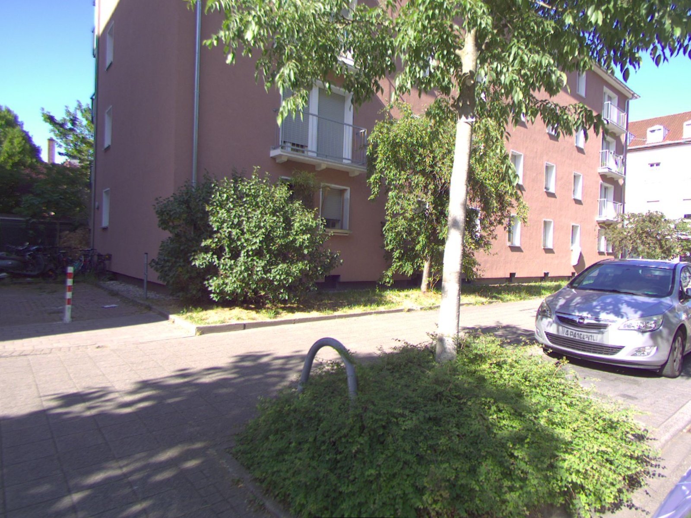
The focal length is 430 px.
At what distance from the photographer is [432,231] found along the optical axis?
12185mm

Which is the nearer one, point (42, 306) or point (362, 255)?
point (42, 306)

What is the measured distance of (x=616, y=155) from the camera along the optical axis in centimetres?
2677

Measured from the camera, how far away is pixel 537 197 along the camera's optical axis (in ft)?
66.5

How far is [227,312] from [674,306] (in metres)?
6.96

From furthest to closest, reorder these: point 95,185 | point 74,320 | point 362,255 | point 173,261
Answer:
point 95,185 > point 362,255 > point 173,261 > point 74,320

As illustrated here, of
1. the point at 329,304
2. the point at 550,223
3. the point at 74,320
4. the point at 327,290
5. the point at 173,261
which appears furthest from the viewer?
the point at 550,223

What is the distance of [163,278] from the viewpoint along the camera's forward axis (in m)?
8.52

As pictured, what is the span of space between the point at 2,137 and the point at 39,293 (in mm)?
42016

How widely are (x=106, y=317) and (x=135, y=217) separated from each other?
17.1 ft

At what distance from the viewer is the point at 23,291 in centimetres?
1159

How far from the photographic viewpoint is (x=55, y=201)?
19.9m

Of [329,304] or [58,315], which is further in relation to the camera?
[329,304]

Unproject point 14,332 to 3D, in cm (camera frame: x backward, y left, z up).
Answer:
(-666, 499, -106)

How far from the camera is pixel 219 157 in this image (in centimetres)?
1044

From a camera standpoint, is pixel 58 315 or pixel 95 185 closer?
pixel 58 315

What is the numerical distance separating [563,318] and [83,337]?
6866 mm

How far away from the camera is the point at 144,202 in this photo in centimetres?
1181

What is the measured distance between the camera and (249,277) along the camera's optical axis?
7.85 metres

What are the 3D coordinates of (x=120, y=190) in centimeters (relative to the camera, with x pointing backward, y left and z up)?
(-1397, 719, 212)

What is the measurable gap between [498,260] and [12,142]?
44468 mm

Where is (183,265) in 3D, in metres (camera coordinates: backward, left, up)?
(-8.37, 3.11, -0.13)

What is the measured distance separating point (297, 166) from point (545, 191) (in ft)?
47.3
